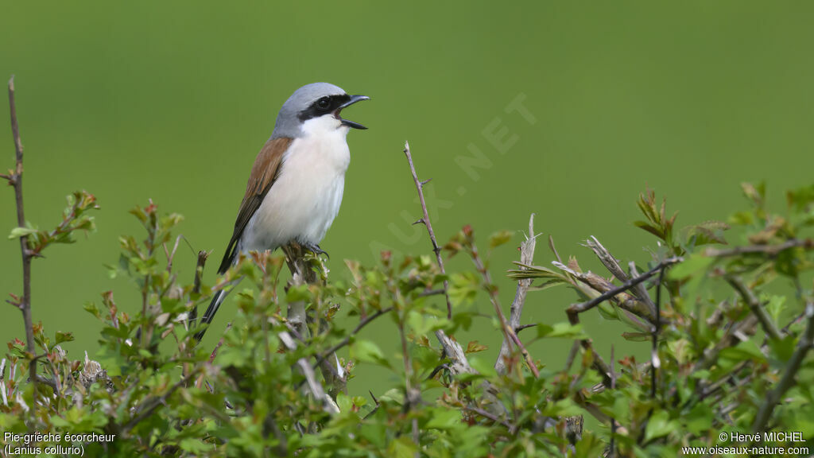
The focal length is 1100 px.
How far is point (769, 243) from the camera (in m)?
0.502
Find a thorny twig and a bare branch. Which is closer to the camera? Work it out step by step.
Thorny twig: pixel (429, 228), depth ≈ 68.2 cm
Bare branch: pixel (23, 239), depth ≈ 59.4 cm
Depths: 59.4 < 68.2
Answer: bare branch
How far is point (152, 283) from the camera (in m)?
0.566
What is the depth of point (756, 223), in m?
0.507
